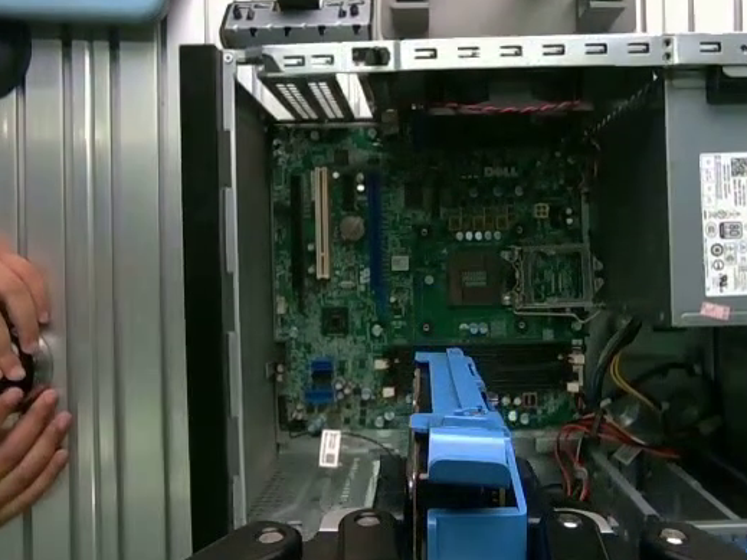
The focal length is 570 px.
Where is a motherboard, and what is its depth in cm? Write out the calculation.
Pixel: (412, 246)
Endpoints: (275, 280), (595, 274)
Size in the image = √((595 - 275)² + (280 - 274)²) = 320 px
Physical size ≈ 24.6 cm
Depth = focal length · physical size / size in the image = 570 · 24.6 / 320 = 43.8 cm
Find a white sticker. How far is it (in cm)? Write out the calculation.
Pixel: (741, 206)
Endpoints: (738, 153), (745, 294)
Size in the image = √((745 - 738)² + (294 - 153)²) = 141 px
Physical size ≈ 7.7 cm
Depth = focal length · physical size / size in the image = 570 · 7.7 / 141 = 31.1 cm
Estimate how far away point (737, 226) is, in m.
0.307
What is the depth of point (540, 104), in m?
0.302
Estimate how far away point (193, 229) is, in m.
0.293
